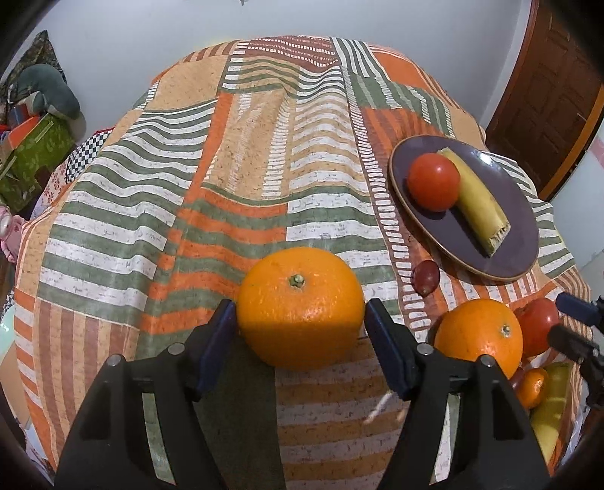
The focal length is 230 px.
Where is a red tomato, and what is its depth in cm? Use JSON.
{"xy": [433, 177], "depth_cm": 15.9}
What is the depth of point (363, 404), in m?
0.104
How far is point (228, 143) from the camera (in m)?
0.200
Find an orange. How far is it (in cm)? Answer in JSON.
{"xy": [301, 303], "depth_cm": 9.7}
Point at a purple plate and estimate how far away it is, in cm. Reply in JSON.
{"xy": [447, 228], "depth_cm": 17.4}
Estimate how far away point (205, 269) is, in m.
0.130
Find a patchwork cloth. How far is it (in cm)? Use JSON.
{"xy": [256, 148], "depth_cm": 21.8}
